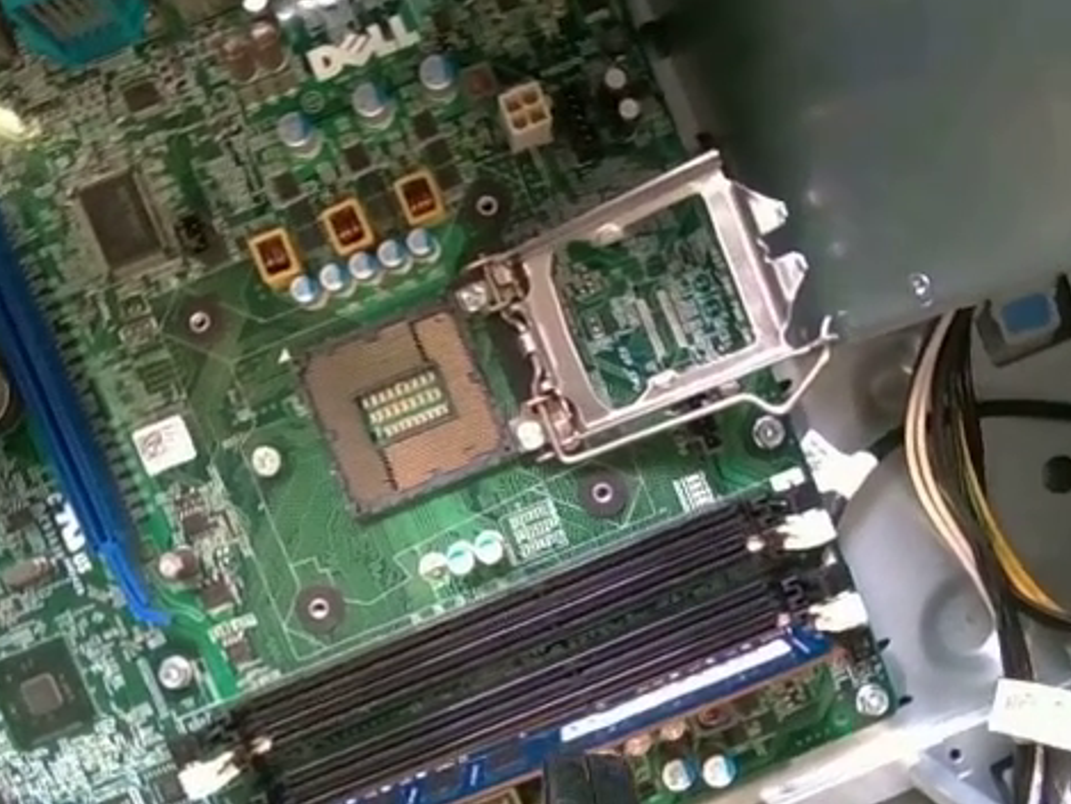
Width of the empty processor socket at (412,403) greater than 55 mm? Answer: no
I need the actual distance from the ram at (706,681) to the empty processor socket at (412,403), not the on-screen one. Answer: Around 94 mm.
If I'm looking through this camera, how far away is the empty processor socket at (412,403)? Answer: The camera is 218 mm from the empty processor socket at (412,403).
